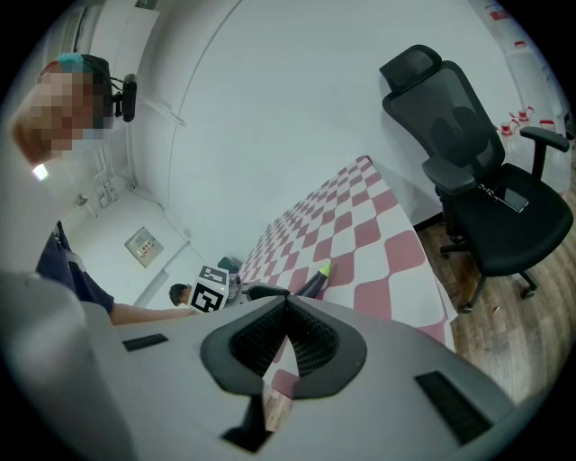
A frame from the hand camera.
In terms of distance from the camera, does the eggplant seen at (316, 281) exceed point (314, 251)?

No.

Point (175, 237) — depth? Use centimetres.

Roughly 196.4 cm.

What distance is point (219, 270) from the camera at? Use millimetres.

257 mm, roughly.

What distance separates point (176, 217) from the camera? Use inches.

About 75.3 in.

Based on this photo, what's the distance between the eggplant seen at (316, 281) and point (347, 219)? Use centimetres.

23.4 cm

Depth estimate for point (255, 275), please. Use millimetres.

It's 655 mm away.

